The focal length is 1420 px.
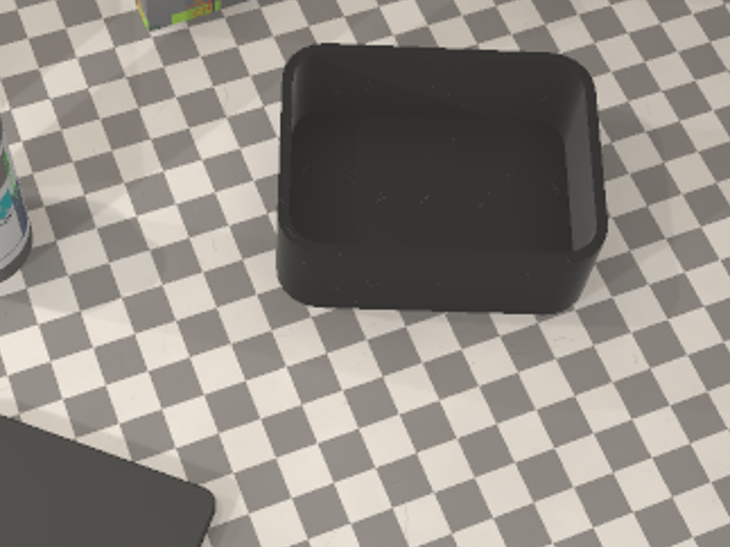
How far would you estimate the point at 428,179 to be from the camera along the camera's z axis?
0.902 metres

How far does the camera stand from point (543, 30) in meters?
0.968

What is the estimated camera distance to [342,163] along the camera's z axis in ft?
2.963

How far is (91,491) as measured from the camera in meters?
0.786

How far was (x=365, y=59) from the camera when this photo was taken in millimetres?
872

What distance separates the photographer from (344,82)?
0.893 metres

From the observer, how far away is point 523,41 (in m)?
0.962

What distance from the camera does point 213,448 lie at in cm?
81.1
